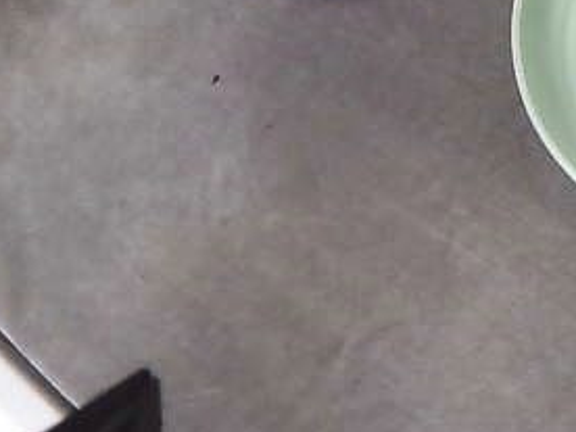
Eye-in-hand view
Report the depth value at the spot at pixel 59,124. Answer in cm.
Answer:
About 48.9 centimeters.
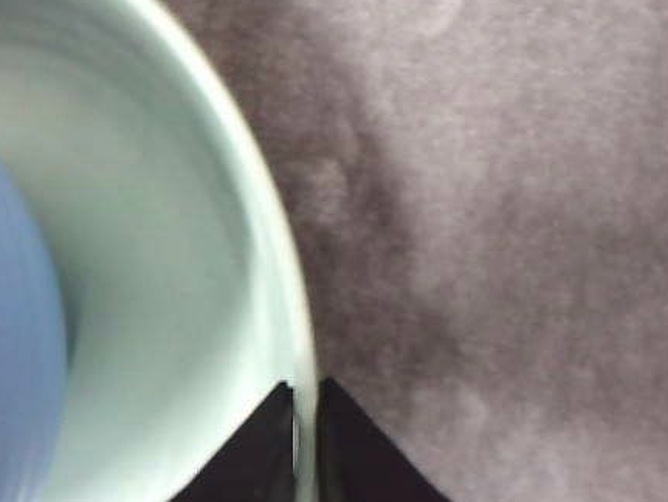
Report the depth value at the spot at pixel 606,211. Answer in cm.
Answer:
About 12.6 centimeters.
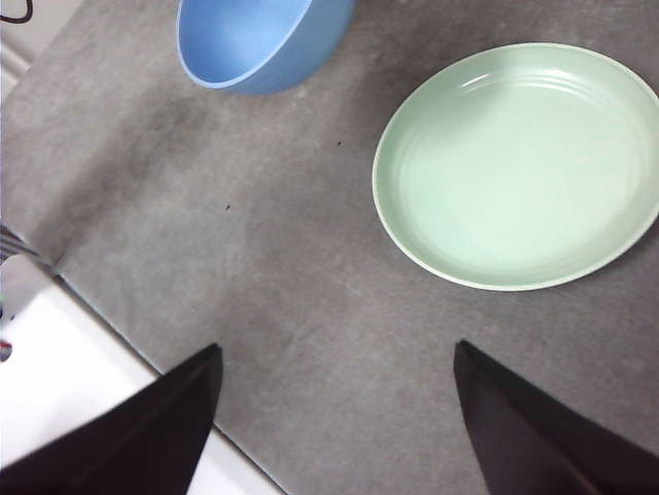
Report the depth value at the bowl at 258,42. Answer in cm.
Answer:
About 36.5 centimeters.
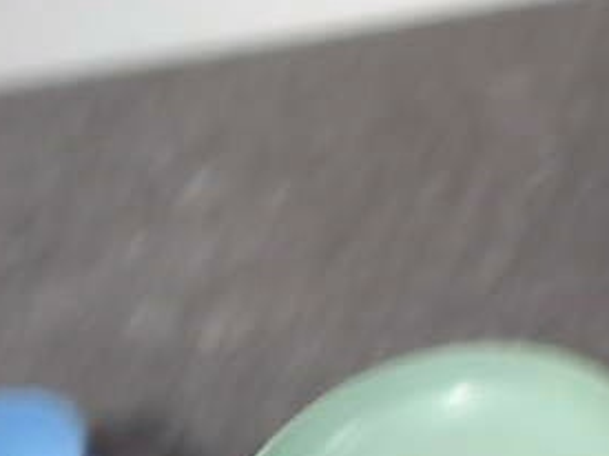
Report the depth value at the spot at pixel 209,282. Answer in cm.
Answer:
About 61.3 centimeters.
